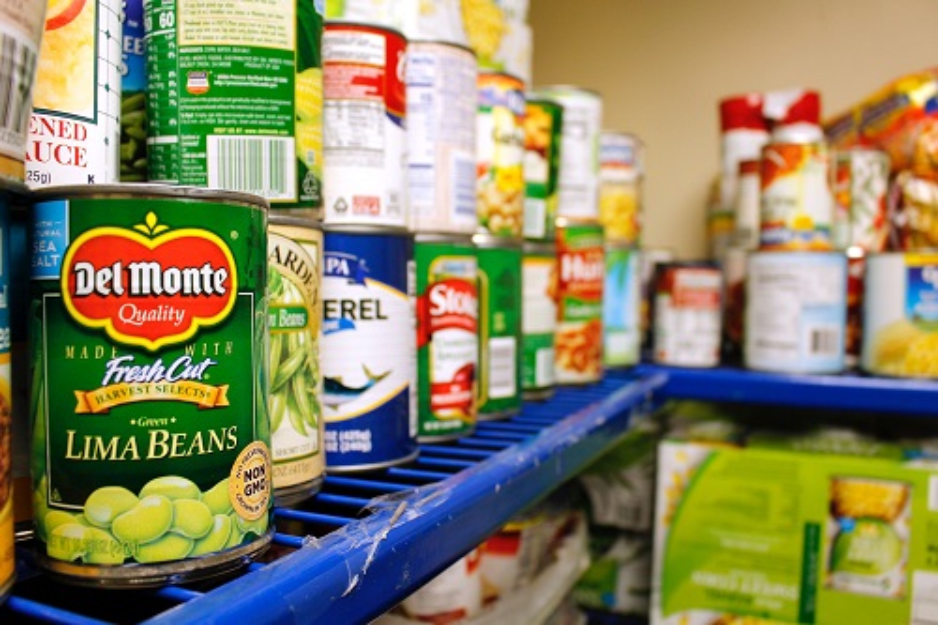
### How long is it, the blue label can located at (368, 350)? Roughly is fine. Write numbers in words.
ten centimetres

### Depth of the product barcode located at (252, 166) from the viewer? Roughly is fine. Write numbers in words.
forty-seven centimetres

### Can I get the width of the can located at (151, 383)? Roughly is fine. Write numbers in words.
seven centimetres

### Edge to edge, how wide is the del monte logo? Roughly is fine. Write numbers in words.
five centimetres

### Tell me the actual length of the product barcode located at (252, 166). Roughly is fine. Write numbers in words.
three centimetres

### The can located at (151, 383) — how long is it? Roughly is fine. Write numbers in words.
twelve centimetres

